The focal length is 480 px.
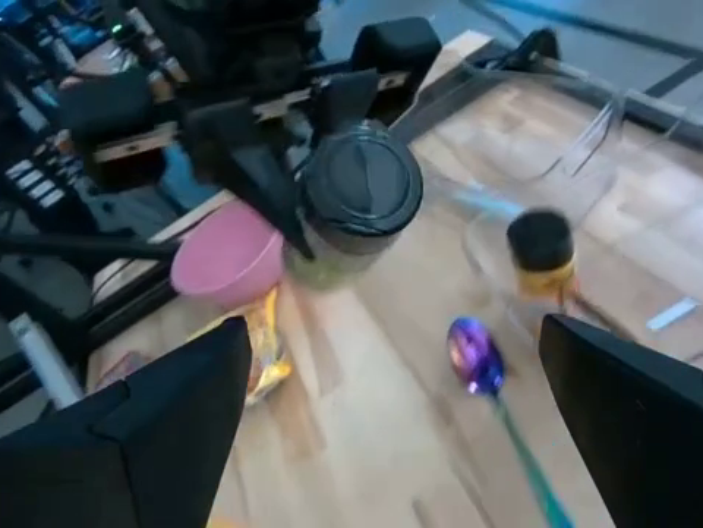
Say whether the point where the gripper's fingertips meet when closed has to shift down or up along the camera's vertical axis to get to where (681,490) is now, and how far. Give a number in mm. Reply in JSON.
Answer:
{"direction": "down", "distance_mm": 17}

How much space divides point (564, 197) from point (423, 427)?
277 mm

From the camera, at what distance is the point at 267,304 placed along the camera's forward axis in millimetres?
550

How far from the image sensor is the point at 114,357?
648mm

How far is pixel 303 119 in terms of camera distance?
0.272 metres

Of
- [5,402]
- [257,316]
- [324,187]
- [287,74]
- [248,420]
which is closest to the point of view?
[324,187]

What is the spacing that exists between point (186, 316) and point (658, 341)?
53.3 cm

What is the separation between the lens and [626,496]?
8.5 centimetres

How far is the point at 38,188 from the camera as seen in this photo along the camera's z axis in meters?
1.616

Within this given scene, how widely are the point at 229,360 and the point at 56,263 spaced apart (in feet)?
2.376

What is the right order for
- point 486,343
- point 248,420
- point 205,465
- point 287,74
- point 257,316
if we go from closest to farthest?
1. point 205,465
2. point 287,74
3. point 486,343
4. point 248,420
5. point 257,316

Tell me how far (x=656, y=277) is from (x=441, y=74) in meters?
0.459

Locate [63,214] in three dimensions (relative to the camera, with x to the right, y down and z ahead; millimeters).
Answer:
(-991, -169, 1660)

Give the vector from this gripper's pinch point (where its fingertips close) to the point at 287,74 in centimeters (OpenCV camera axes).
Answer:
(-4.4, -10.8, 12.0)

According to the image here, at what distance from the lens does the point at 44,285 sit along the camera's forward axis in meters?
0.654

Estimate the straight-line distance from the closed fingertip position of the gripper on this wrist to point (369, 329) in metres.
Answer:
0.386

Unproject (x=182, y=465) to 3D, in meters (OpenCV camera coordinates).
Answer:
(-0.026, 0.032, 0.076)

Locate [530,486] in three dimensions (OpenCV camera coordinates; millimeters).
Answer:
(128, 159, 339)

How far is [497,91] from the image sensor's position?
65.7cm

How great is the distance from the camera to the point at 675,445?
7.3cm

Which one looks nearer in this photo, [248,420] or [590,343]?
[590,343]

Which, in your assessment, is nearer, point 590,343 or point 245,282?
point 590,343

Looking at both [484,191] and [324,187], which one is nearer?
[324,187]

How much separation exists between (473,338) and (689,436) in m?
0.337

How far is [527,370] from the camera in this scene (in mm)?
393

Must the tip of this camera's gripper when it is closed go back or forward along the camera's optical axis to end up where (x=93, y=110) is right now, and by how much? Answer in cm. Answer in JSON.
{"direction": "forward", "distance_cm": 8.3}

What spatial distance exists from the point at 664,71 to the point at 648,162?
1697 millimetres
